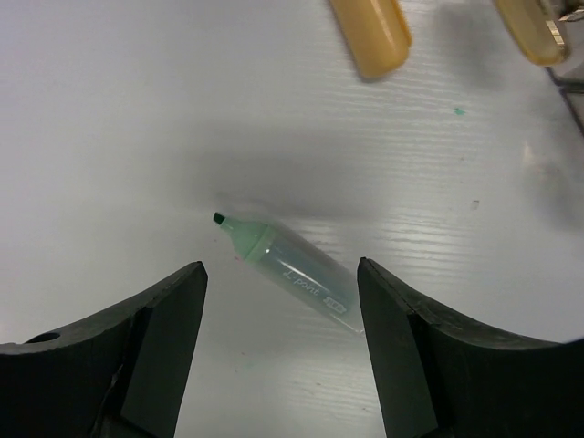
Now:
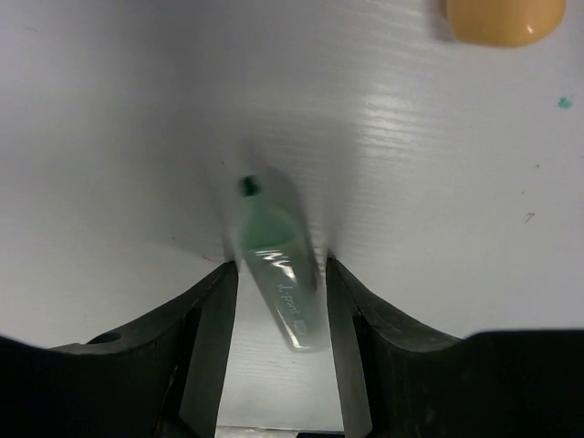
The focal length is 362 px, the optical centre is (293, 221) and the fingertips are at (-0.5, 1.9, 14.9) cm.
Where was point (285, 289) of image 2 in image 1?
[290, 275]
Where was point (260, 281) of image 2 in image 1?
[270, 276]
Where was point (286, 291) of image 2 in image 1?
[292, 276]
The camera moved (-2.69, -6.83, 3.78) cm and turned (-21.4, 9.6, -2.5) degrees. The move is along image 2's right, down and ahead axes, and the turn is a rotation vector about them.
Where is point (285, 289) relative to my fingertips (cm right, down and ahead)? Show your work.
Match in image 1: (290, 275)
Lens distortion: small
With the camera's turn undone = (290, 275) rotated by (21.4, -9.6, 2.5) degrees = (228, 136)
Disparity in y = 136 − 289 = -153 px
Pixels from centre = 136 − 221 = -85 px
Depth = (focal length × move down − pixels from centre × move ahead) / disparity = (362 × (-6.83) − (-85) × 3.78) / (-153) = (-2472.46 − (-321.3)) / (-153) = -2151.16 / (-153) = 14.1 cm
Right of the camera = (x − centre x) × depth / focal length = (285 − 293) × 14.1 / 362 = -0.3 cm
Down from the camera = (y − centre y) × depth / focal length = (289 − 221) × 14.1 / 362 = 2.6 cm
Offset = (right, down, depth) − fingertips = (-0.3, 2.6, 14.1) − (-0.5, 1.9, 14.9) = (0.2, 0.7, -0.8) cm
Between the fingers? yes
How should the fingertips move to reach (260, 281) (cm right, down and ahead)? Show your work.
Match in image 1: (270, 276)
Lens distortion: small
With the camera's turn undone = (270, 276) rotated by (21.4, -9.6, 2.5) degrees = (207, 136)
Disparity in y = 136 − 281 = -145 px
Pixels from centre = 136 − 221 = -85 px
Depth = (focal length × move down − pixels from centre × move ahead) / disparity = (362 × (-6.83) − (-85) × 3.78) / (-145) = (-2472.46 − (-321.3)) / (-145) = -2151.16 / (-145) = 14.8 cm
Right of the camera = (x − centre x) × depth / focal length = (260 − 293) × 14.8 / 362 = -1.3 cm
Down from the camera = (y − centre y) × depth / focal length = (281 − 221) × 14.8 / 362 = 2.5 cm
Offset = (right, down, depth) − fingertips = (-1.3, 2.5, 14.8) − (-0.5, 1.9, 14.9) = (-0.8, 0.6, -0.1) cm
Between the fingers? yes
